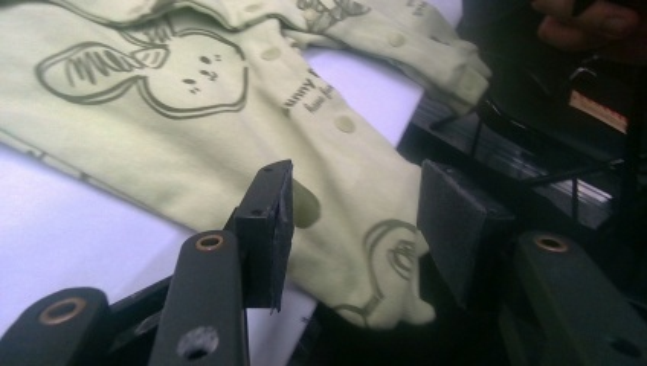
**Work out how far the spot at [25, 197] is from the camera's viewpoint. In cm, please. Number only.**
11.4

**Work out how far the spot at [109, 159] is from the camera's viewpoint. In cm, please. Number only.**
12.4

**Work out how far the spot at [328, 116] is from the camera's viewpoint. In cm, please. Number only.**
14.8

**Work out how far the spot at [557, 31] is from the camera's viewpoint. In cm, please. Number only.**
23.8

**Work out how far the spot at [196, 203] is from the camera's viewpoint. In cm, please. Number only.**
12.1

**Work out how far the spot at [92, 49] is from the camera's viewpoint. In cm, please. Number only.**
14.8

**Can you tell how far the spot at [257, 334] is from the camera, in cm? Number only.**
10.7

